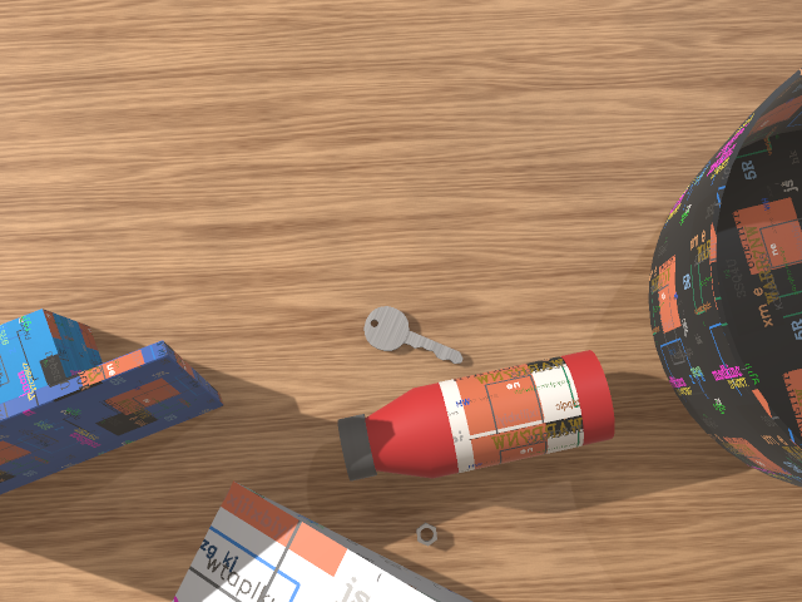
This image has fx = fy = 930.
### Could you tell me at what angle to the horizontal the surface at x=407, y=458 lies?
approx. 38°

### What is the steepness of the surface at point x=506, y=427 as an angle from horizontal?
approx. 15°

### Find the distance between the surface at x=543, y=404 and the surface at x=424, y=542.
approx. 0.094 m

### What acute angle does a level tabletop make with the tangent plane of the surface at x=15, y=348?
approx. 0°

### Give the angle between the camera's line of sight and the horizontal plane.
approx. 82°

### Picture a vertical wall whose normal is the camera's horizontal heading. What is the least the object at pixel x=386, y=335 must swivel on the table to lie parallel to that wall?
approx. 14°

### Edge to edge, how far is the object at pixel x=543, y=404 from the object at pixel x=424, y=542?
approx. 0.025 m

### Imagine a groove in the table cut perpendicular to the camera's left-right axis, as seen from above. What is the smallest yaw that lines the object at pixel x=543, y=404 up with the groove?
approx. 76°

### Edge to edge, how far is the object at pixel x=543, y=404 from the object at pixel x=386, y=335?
approx. 0.014 m

